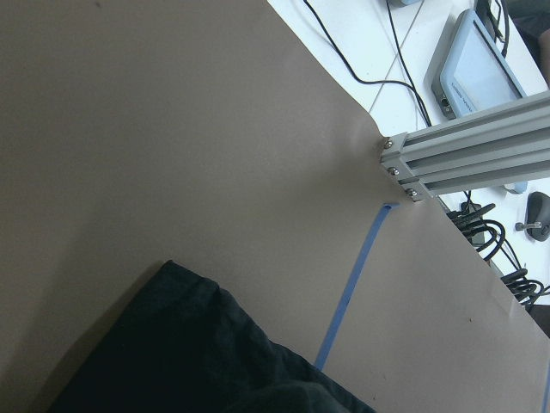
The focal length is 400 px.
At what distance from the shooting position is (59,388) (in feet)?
0.680

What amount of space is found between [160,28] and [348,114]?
180 mm

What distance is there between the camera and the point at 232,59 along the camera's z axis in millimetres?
301

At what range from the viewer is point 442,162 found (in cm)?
34.6

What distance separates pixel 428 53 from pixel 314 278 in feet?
1.696

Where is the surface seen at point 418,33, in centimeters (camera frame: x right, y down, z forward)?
(23.4, -28.7, 65.5)

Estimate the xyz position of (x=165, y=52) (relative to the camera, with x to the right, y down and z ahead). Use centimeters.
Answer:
(-7.4, -10.6, 26.9)

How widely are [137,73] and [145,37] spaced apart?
2.7 cm

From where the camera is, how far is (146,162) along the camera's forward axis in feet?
0.825

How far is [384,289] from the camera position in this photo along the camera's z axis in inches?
14.61

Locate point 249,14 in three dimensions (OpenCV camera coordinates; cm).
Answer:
(-2.0, -15.4, 31.7)

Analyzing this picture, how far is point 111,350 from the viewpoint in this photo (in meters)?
0.217

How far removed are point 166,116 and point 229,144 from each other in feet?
0.158

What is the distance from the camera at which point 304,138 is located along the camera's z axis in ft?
1.097

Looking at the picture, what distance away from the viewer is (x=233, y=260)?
0.917 feet

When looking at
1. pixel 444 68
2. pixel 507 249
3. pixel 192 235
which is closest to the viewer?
pixel 192 235

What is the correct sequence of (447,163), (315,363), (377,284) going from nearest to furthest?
(315,363), (447,163), (377,284)

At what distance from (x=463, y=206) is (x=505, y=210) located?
17.6 centimetres

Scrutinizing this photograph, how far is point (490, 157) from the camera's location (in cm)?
31.7

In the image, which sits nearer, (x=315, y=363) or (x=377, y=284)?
(x=315, y=363)

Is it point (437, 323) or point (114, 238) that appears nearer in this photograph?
point (114, 238)

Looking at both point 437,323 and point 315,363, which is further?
point 437,323

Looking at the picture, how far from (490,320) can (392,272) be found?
0.189m
